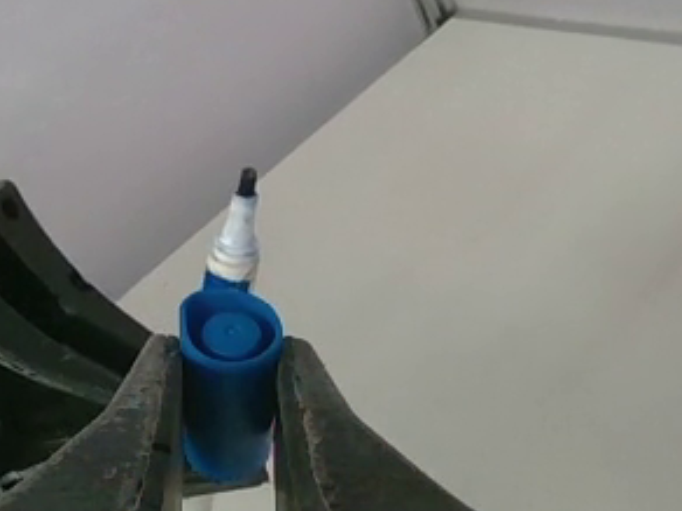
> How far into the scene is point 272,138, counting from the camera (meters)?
~0.97 m.
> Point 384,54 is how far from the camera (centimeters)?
~103 cm.
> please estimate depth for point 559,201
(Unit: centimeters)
~70 cm.
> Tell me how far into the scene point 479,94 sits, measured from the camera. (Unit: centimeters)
~85 cm.
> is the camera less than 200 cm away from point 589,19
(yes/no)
Yes.
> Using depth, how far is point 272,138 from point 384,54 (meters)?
~0.17 m.
